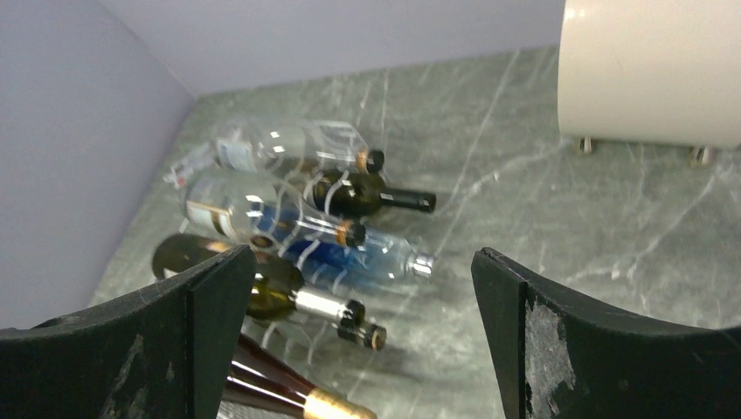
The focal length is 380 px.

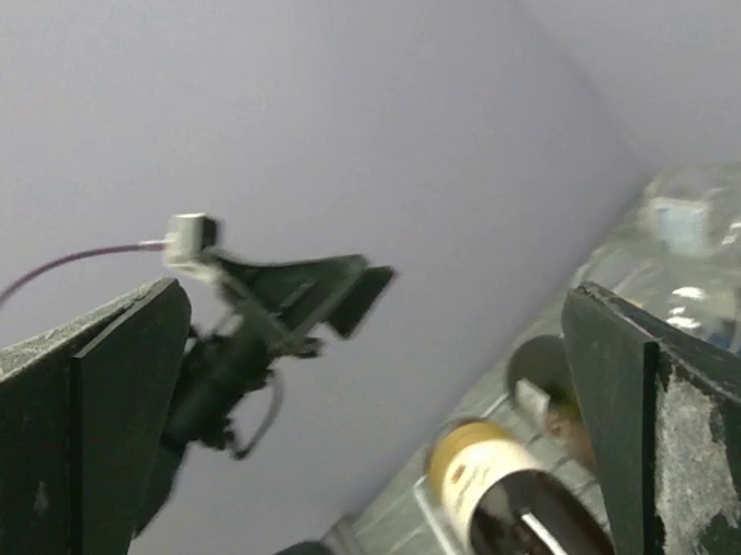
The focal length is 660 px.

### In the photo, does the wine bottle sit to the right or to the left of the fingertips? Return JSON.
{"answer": "right"}

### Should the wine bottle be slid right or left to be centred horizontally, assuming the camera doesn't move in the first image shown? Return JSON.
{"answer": "right"}

